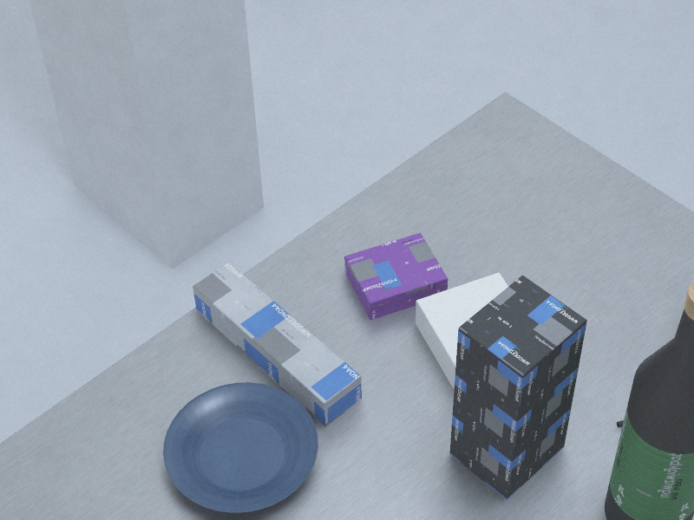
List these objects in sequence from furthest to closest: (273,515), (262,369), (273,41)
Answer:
(273,41)
(262,369)
(273,515)

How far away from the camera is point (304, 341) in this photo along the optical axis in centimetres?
128.6

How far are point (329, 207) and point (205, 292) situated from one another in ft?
4.659

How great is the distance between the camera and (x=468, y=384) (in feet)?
3.757

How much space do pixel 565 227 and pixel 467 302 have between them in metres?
0.178

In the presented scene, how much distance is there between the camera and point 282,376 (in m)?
1.281

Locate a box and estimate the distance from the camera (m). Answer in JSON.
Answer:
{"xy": [395, 275], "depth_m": 1.353}

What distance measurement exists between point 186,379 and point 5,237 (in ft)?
4.910

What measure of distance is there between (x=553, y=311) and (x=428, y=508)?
0.736ft

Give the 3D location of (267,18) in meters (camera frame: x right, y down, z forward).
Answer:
(-0.184, -0.560, 3.142)

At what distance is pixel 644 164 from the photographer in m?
2.802

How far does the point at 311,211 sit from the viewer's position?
2.730 m

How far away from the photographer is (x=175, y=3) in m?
2.230

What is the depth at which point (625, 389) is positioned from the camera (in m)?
1.289

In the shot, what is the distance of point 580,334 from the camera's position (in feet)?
3.655

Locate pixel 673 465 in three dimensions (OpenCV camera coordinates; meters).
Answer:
(0.260, 0.164, 1.076)

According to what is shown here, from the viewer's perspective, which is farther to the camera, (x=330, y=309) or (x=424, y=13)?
(x=424, y=13)

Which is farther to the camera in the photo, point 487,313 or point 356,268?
point 356,268
